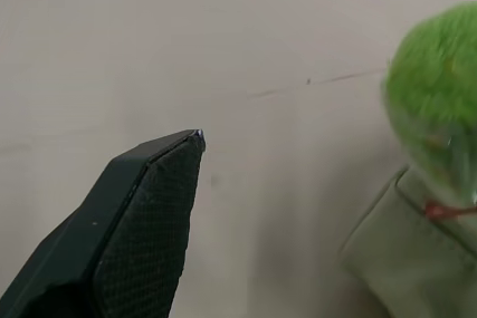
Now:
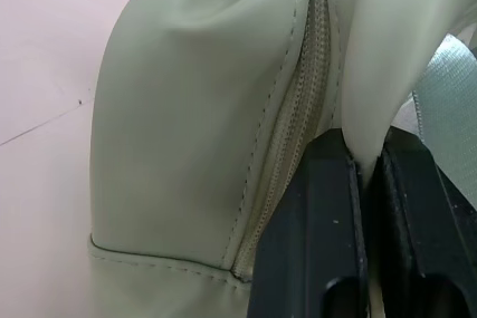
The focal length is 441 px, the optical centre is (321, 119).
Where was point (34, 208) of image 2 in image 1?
[271, 159]
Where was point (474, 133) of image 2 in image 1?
out of view
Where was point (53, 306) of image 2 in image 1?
[285, 249]
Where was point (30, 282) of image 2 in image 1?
[268, 222]
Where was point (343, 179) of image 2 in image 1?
on the gripper
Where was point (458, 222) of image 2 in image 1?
on the gripper
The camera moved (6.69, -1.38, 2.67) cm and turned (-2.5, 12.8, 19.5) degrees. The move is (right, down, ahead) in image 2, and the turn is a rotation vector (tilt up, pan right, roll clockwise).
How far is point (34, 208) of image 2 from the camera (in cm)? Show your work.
Same point in image 1: (271, 159)
Lens distortion: too large to triangulate
Depth by eye ≈ 21.1 cm
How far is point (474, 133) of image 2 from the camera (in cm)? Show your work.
Same point in image 1: out of view, so can't triangulate
Depth by eye ≈ 11.0 cm
